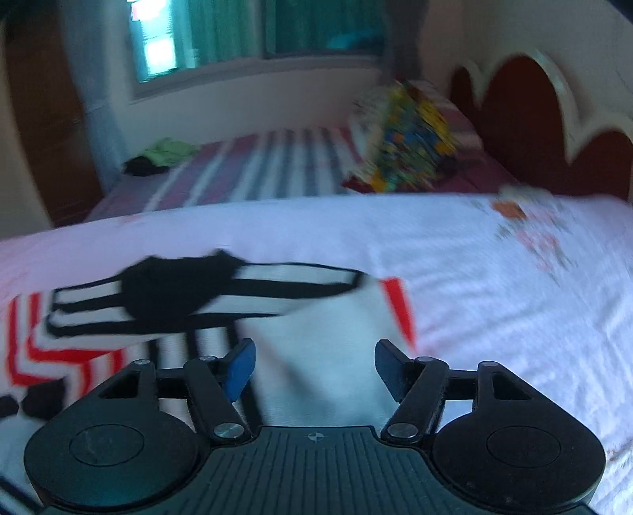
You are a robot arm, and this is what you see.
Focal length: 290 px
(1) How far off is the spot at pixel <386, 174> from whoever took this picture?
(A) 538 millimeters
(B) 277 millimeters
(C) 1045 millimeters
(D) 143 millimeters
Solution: (C)
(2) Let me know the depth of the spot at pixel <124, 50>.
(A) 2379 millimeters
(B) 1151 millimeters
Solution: (B)
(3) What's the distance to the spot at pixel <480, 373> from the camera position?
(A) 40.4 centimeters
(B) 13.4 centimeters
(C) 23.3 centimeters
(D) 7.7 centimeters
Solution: (D)
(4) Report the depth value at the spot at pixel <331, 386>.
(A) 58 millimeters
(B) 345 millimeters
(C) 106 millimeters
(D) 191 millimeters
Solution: (D)
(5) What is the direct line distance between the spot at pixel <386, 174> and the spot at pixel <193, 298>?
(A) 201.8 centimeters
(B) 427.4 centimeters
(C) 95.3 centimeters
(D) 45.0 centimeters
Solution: (C)
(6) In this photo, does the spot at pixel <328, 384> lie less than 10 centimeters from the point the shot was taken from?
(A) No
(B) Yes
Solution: (A)
